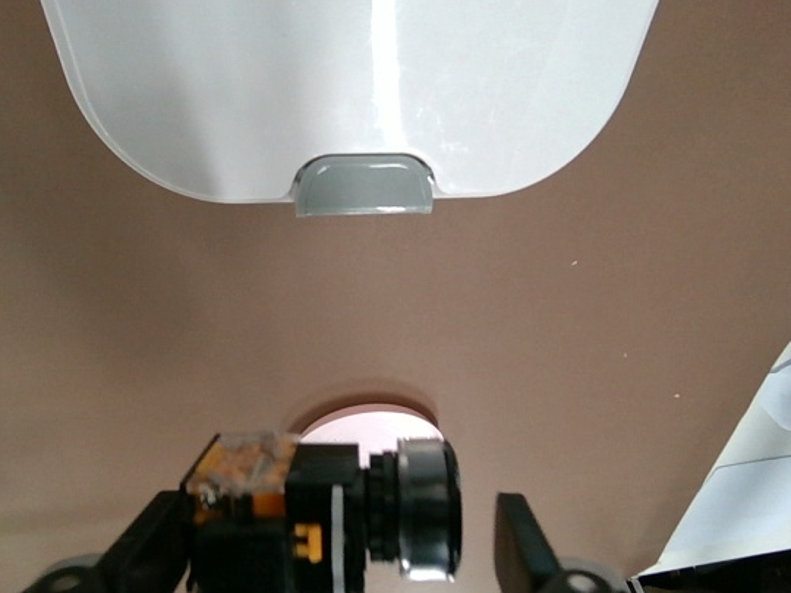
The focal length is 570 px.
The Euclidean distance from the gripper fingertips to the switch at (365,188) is 15.2 centimetres.
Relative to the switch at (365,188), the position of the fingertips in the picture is lower.
